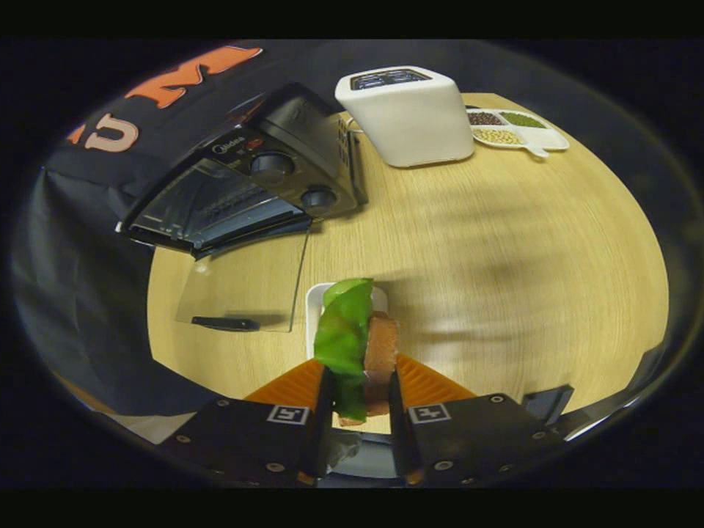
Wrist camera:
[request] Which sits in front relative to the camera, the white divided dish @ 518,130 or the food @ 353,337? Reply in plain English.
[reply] For the white divided dish @ 518,130 versus the food @ 353,337, closer to the camera is the food.
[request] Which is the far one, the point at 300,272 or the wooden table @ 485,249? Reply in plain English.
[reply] Comparing the point at 300,272 with the wooden table @ 485,249, the object at greater depth is the point at 300,272.
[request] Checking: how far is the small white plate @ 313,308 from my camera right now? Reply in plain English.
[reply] In camera coordinates, the small white plate @ 313,308 has a depth of 0.232 meters.
